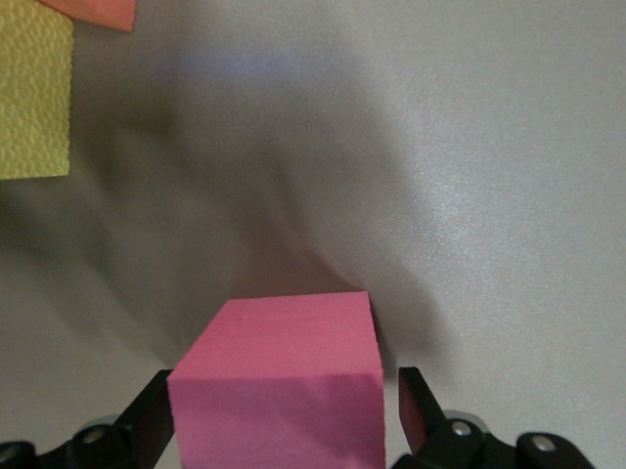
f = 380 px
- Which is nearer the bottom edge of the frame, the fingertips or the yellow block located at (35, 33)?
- the fingertips
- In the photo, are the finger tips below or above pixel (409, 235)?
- below
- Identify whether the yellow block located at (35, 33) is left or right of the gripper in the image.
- left
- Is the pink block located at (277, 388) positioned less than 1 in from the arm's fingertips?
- no
